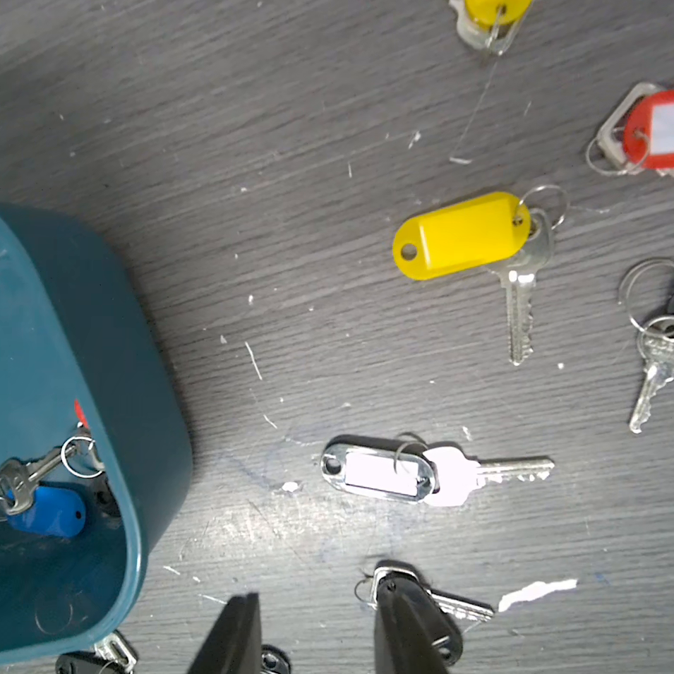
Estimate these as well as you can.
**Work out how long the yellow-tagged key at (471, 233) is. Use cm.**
5.0

